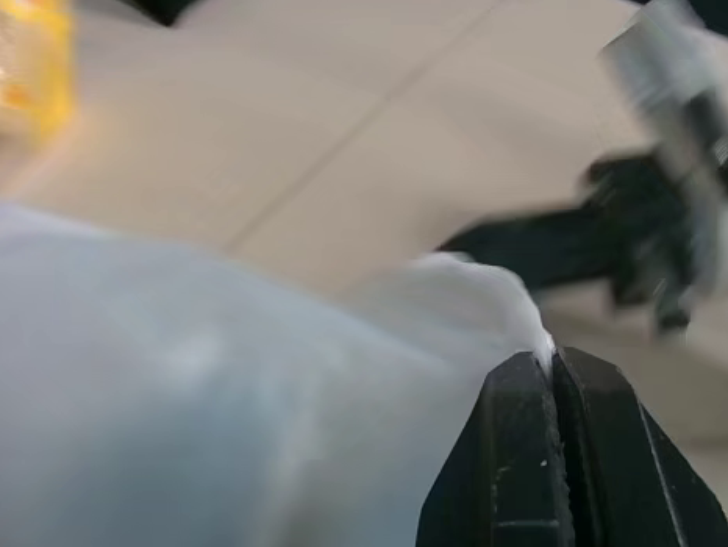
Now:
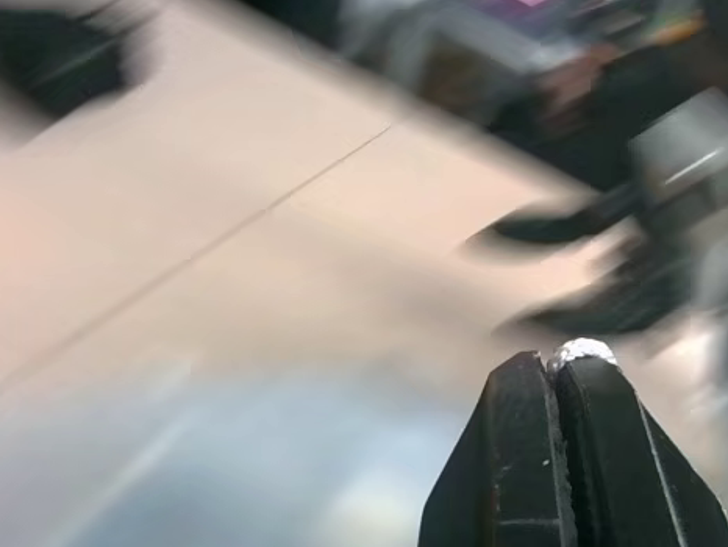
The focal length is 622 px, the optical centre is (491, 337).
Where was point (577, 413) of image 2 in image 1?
on the gripper
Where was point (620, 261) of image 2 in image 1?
moved
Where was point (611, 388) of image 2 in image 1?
on the gripper
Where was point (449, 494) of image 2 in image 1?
on the gripper
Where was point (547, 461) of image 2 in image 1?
on the gripper
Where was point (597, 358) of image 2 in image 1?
on the gripper
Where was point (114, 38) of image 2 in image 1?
out of view
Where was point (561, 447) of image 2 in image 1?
on the gripper
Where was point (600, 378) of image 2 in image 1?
on the gripper
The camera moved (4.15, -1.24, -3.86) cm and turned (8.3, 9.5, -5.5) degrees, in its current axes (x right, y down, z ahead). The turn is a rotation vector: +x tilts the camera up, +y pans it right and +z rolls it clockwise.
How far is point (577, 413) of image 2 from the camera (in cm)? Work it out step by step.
In image 1: it moves with the camera, so can't triangulate
Depth ≈ 7.4 cm
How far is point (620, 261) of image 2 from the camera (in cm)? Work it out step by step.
In image 1: it moved, so can't triangulate
Depth ≈ 31.8 cm
